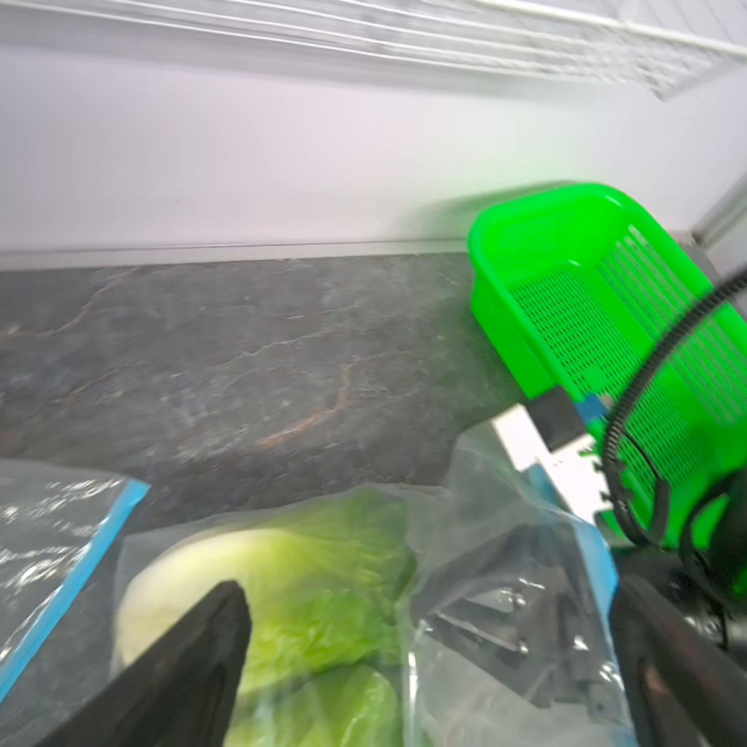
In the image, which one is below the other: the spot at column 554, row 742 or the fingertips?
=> the spot at column 554, row 742
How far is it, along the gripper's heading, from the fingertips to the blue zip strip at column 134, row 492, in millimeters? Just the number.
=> 158
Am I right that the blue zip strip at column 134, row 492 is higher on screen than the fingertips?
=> yes
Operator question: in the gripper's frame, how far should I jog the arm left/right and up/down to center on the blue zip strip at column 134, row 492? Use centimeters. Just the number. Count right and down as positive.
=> (-19.5, 11.3)
